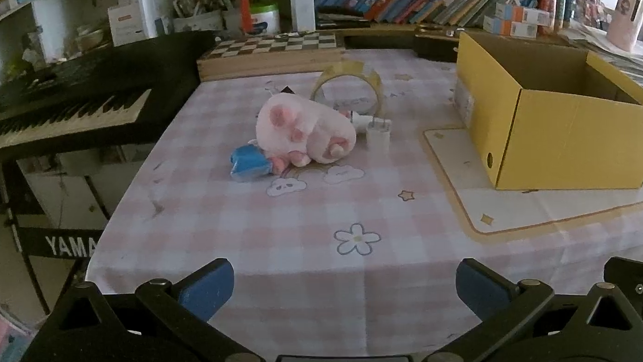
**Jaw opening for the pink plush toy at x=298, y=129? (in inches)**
About 2.8 in, judging by the image.

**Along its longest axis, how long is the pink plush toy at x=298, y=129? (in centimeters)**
Probably 10.1 cm.

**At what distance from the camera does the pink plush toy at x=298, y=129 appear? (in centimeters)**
The pink plush toy at x=298, y=129 sits about 34.8 cm away.

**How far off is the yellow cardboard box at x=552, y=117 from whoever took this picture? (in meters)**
Roughly 0.287 m.

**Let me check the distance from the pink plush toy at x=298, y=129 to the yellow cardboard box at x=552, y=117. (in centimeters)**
approx 25.6 cm

